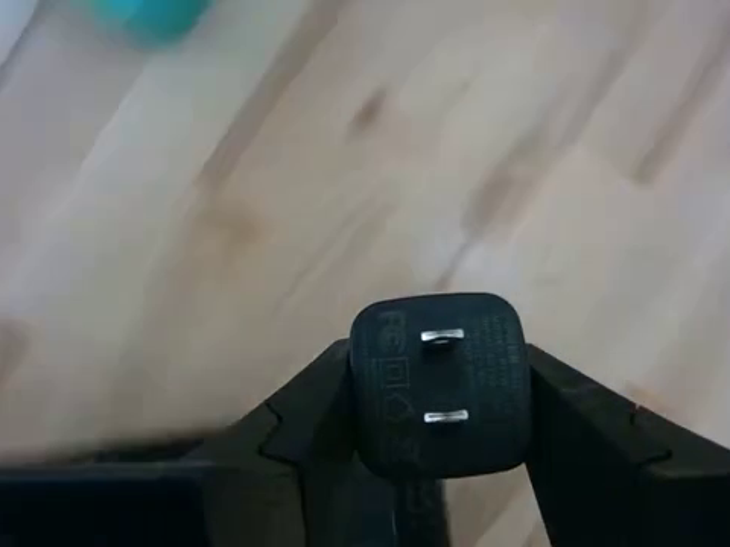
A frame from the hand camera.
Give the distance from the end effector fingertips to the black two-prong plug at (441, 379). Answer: It's 1.0 inches.
